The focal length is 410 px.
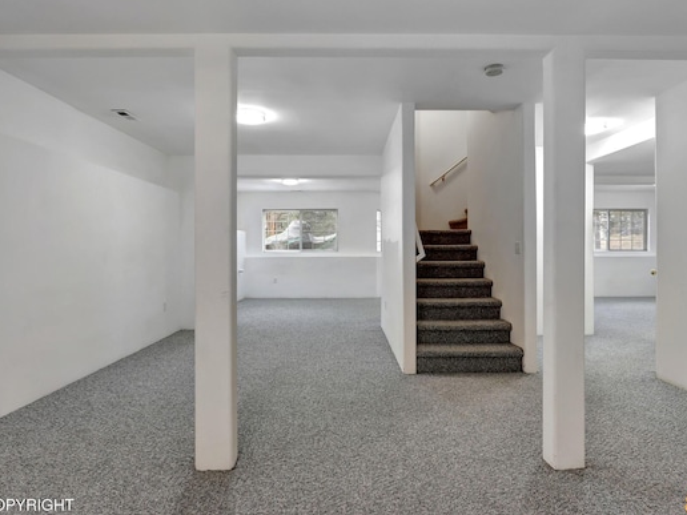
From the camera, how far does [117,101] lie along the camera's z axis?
3.32 metres

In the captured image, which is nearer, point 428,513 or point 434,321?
point 428,513

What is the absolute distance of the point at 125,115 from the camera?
3.66 metres

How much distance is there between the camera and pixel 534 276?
353cm

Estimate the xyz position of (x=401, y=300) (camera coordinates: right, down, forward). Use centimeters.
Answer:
(51, 37, 360)

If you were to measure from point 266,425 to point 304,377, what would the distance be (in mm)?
931

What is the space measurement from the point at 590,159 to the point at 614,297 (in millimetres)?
4723

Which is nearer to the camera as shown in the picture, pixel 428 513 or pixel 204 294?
pixel 428 513

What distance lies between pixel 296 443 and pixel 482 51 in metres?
2.30

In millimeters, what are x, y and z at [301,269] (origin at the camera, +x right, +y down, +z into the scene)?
(-874, 248, 8637)

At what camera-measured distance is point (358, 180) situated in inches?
287

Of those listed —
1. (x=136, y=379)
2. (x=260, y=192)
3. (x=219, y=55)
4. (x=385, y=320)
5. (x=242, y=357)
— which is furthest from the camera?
(x=260, y=192)

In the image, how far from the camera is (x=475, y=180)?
4.67 metres

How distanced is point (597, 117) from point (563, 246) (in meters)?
2.51

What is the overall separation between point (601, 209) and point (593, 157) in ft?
14.6

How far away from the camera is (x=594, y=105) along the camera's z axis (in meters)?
3.43

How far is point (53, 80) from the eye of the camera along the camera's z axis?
9.55 ft

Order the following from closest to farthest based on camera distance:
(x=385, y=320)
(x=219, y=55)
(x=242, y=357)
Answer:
1. (x=219, y=55)
2. (x=242, y=357)
3. (x=385, y=320)

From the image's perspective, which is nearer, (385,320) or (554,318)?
(554,318)

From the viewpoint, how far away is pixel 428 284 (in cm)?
418

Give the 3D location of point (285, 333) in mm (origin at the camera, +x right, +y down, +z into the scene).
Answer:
(-729, 958, 5230)

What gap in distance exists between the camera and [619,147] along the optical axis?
4.25m

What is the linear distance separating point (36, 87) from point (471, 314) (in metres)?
4.07
